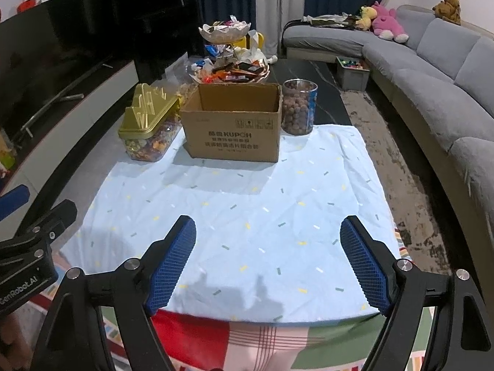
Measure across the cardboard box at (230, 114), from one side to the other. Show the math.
Physical span ≈ 21.0 cm
Opposite edges: (228, 160), (232, 82)
Span in the image = √((232 − 228)² + (160 − 82)²) = 78 px
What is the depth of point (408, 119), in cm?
114.2
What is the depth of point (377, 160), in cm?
115.8
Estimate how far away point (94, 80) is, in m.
1.274
